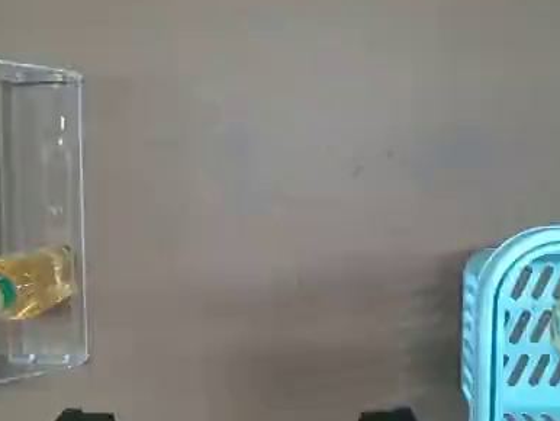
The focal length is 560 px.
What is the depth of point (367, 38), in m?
0.576
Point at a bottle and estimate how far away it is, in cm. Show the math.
Location: (12, 288)
Opposite edges: (2, 255), (13, 318)
Span in pixels = √((13 - 2)² + (318 - 255)²) = 64 px
True span ≈ 6.2 cm
Depth = focal length × true span / span in pixels = 560 × 6.2 / 64 = 54.2 cm
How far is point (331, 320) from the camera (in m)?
0.605
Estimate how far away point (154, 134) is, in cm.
59.7
